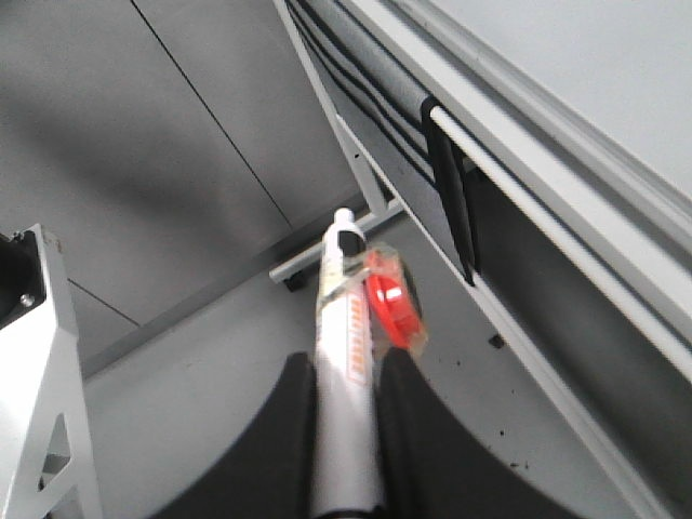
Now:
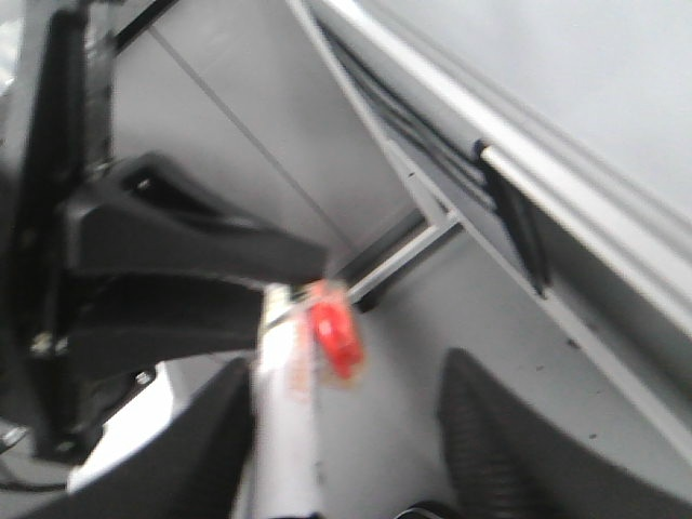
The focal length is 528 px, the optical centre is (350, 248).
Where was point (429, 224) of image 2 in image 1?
[370, 210]
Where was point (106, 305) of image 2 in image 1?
out of view
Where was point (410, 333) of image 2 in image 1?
hidden
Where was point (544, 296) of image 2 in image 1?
[472, 283]
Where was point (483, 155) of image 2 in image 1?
[431, 116]
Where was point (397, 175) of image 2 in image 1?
[343, 154]
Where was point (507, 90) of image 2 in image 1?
[459, 23]
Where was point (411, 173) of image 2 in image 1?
[357, 154]
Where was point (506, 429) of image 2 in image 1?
on the gripper
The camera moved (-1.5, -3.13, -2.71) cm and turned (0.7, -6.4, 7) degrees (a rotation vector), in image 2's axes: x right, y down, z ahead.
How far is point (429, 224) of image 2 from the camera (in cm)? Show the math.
In image 1: (370, 210)
Lens distortion: small
Without the rotation = (370, 210) rotated by (-0.7, 6.4, -7) degrees = (425, 210)
Parallax in y = 210 − 224 = -14 px
Pixels from centre = 210 − 248 = -38 px
Depth = (focal length × move down − pixels from centre × move ahead) ÷ parallax = (528 × (-3.13) − (-38) × (-2.71)) ÷ (-14) = (-1652.64 − 102.98) ÷ (-14) = -1755.62 ÷ (-14) = 125.4 cm
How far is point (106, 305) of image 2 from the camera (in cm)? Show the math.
In image 1: out of view, so can't triangulate
Estimated depth ≈ 16.8 cm
